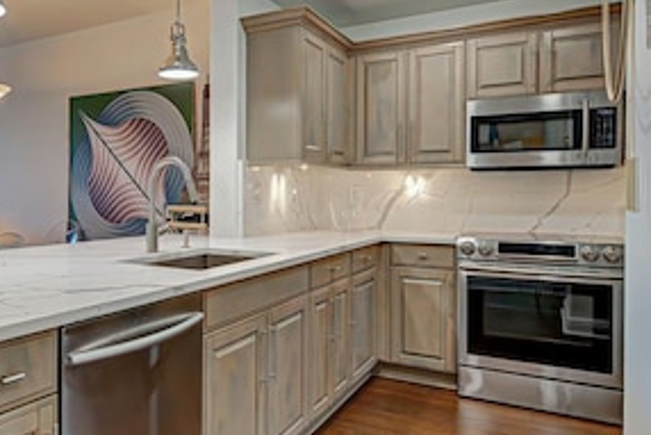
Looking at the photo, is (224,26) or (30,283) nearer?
(30,283)

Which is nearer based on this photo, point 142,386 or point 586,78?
point 142,386

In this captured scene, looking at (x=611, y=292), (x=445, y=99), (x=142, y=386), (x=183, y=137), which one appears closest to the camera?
(x=142, y=386)

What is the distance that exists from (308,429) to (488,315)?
1.32m

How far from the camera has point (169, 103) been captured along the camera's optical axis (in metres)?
4.84

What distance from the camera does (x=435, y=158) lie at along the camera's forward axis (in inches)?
159

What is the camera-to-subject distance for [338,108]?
12.9 feet

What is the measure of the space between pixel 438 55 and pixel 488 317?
5.41 ft

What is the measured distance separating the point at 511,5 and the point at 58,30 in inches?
151

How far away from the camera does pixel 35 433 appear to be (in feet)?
3.71

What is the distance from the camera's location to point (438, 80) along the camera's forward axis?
13.1ft

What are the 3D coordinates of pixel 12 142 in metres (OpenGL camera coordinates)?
(-3.31, 0.81, -5.54)

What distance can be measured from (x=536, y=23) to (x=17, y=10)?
3890 millimetres

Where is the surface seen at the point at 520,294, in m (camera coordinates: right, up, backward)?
(0.95, -0.41, -3.46)

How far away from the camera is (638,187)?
1.36 m

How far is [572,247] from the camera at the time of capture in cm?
334

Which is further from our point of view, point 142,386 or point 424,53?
point 424,53

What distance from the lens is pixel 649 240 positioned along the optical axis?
1.19 meters

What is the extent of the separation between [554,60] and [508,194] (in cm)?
86

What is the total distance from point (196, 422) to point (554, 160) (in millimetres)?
2708

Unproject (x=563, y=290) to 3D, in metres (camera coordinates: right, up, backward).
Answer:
(1.13, -0.37, -3.38)

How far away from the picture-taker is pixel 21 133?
5490 millimetres

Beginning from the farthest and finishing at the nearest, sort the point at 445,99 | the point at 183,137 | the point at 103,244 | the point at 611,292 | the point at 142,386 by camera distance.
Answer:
the point at 183,137 → the point at 445,99 → the point at 611,292 → the point at 103,244 → the point at 142,386
